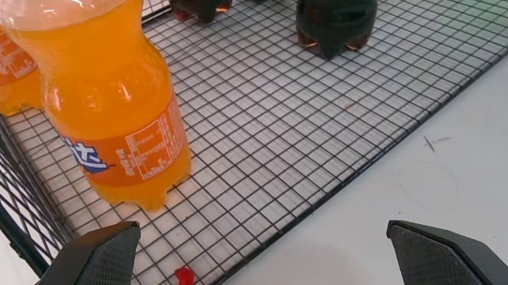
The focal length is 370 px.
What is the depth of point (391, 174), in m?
0.22
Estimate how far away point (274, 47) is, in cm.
31.1
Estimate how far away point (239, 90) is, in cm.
28.1
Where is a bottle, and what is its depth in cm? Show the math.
Pixel: (108, 90)
Edges: (43, 100), (164, 63)
Size in the image = sqrt((164 - 43)**2 + (100 - 63)**2) = 127 px
Physical size ~ 5.7 cm
Depth = focal length * physical size / size in the image = 370 * 5.7 / 127 = 16.6 cm
